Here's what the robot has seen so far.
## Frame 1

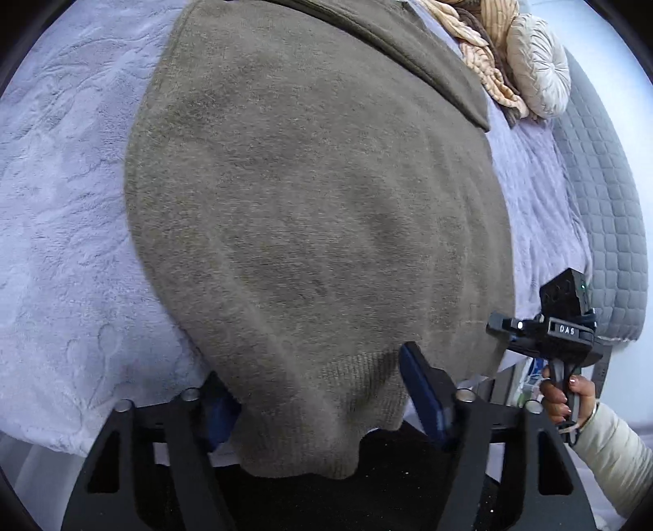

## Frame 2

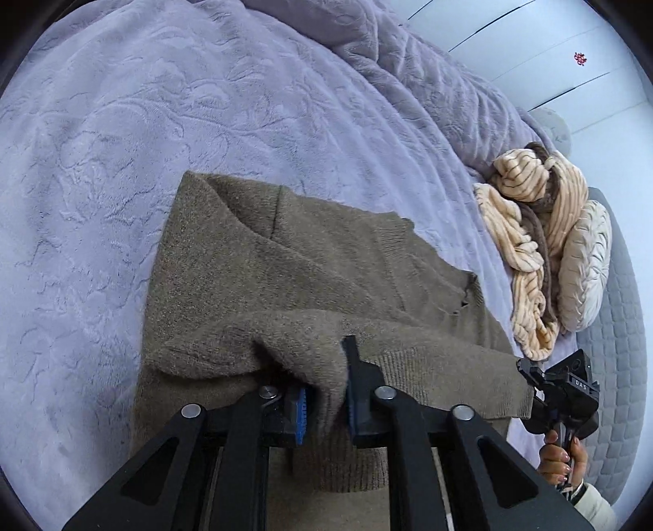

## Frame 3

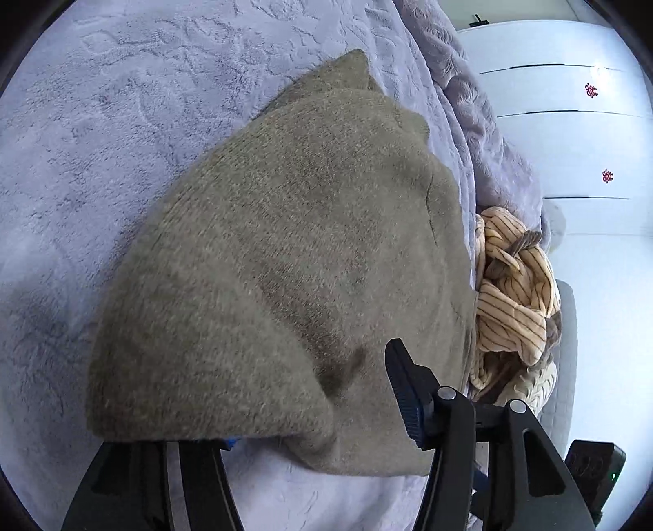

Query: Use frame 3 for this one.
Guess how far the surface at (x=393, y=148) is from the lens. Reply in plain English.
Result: I'd say 14.1 centimeters.
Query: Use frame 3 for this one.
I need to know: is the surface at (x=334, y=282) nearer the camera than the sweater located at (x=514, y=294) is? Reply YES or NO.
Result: YES.
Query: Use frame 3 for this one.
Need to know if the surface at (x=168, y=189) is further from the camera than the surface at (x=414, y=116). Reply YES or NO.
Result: NO.
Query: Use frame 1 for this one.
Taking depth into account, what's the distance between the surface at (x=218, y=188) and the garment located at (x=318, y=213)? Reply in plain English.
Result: Just about 5.1 centimeters.
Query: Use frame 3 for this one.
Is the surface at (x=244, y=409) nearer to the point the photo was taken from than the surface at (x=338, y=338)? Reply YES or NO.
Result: YES.
